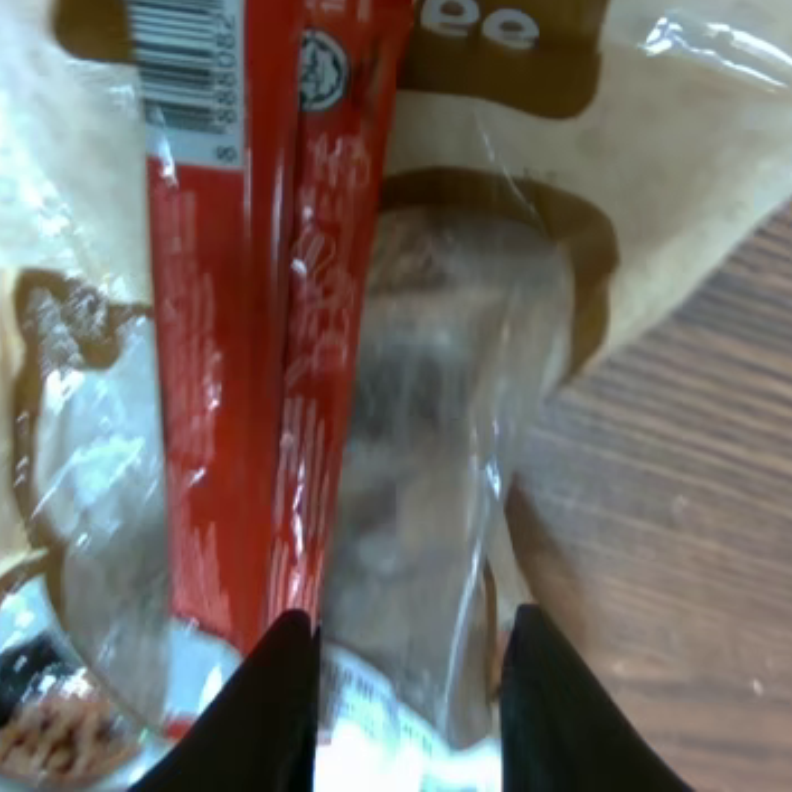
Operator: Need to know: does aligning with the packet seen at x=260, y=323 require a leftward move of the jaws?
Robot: yes
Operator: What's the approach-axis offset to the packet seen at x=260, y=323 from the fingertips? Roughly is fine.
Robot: 21 millimetres
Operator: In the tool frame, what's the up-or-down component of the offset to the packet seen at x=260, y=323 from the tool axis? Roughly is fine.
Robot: 37 millimetres up
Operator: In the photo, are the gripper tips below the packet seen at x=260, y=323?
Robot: yes
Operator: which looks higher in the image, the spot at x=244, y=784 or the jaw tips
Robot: the jaw tips
